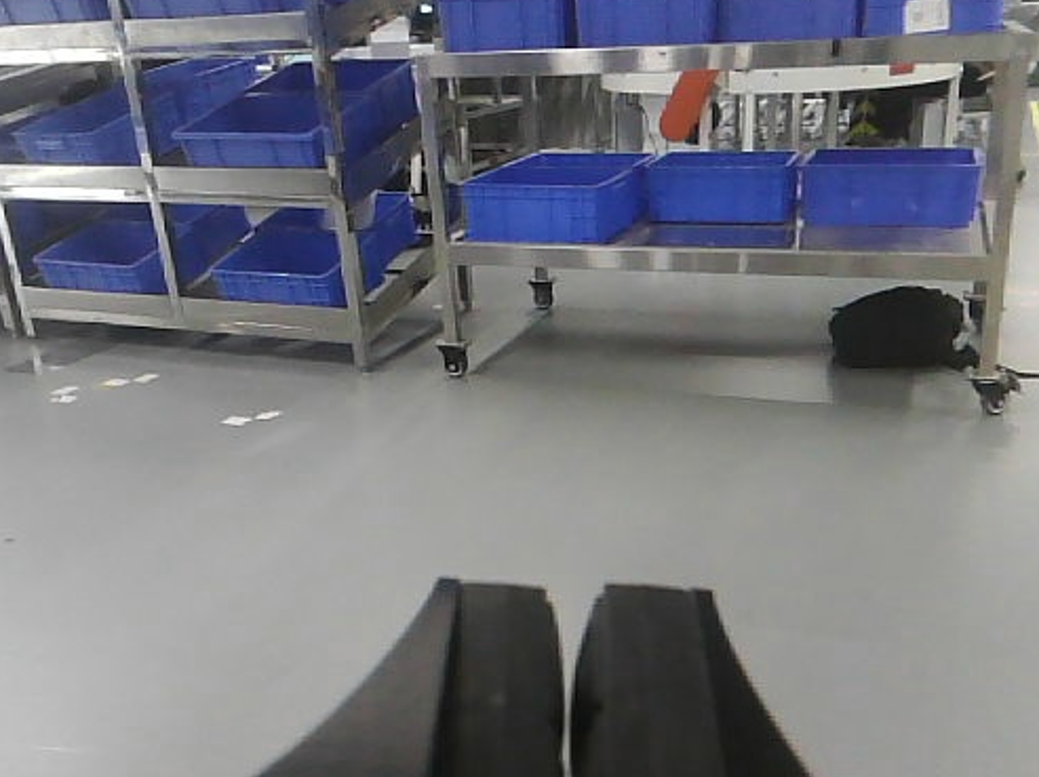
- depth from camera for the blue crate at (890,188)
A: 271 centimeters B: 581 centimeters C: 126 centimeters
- A: 271 centimeters
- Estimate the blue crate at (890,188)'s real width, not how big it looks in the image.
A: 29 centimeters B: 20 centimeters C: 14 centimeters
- B: 20 centimeters
